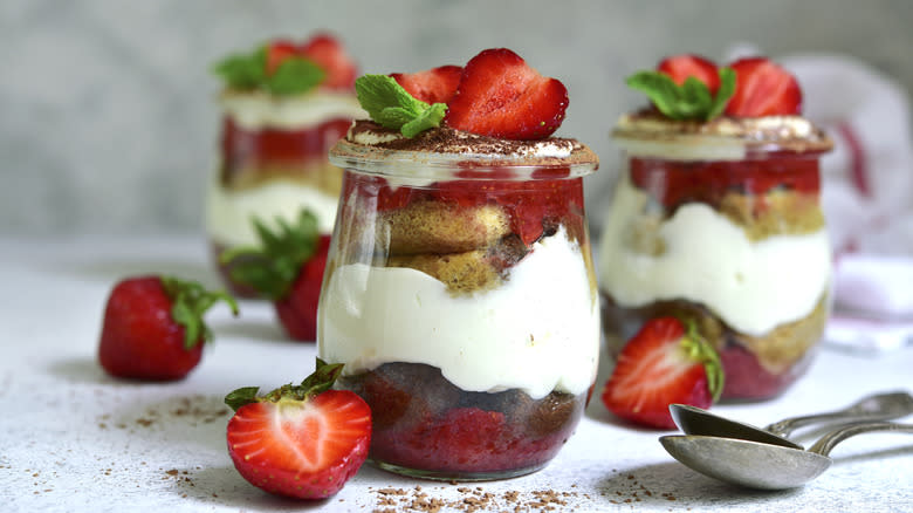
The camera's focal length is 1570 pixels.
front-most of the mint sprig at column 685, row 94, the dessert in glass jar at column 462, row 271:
The dessert in glass jar.
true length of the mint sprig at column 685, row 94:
3.4 centimeters.
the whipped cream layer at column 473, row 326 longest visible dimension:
7.5 centimeters.
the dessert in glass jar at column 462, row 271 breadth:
7.2 centimeters.
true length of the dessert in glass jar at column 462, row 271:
11.2 centimeters.
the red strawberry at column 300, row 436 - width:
3.7 centimeters.
